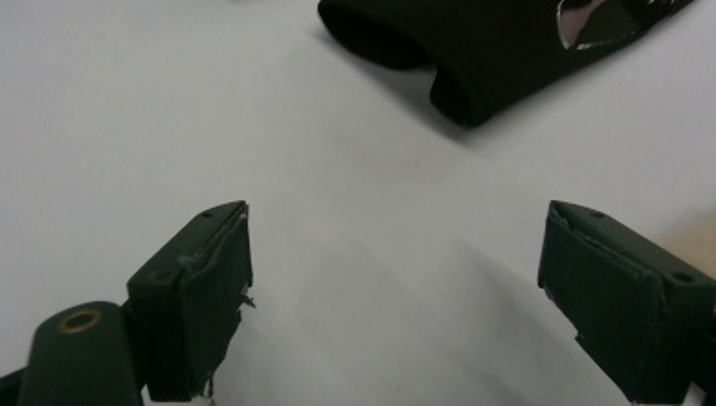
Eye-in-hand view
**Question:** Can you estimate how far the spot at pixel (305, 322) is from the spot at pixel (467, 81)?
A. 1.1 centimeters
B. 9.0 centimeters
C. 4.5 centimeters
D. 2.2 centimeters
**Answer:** B

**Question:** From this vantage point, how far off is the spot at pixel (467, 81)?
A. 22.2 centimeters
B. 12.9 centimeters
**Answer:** B

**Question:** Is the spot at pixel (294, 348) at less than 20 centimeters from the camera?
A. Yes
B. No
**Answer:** A

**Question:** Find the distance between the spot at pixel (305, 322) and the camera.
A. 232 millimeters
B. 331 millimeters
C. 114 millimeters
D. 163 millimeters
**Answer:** C

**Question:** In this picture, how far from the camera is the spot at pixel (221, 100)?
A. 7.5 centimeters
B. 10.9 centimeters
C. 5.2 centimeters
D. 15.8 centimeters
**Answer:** D

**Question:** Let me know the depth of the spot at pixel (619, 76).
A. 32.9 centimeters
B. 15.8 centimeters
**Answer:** B

